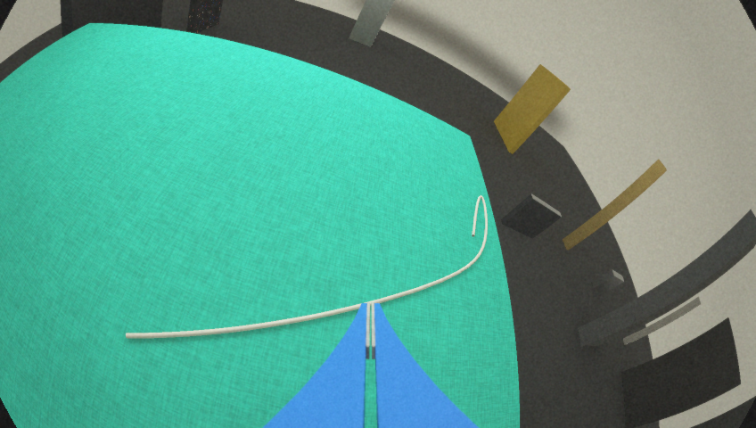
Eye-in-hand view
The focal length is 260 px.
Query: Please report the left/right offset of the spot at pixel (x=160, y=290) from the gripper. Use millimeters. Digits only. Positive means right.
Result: -168
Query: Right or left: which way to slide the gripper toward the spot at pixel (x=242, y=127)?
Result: left
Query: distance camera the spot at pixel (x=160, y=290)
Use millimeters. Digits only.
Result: 151
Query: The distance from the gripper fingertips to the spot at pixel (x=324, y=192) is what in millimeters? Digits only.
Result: 184
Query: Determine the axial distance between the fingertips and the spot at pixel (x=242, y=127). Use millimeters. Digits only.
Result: 185
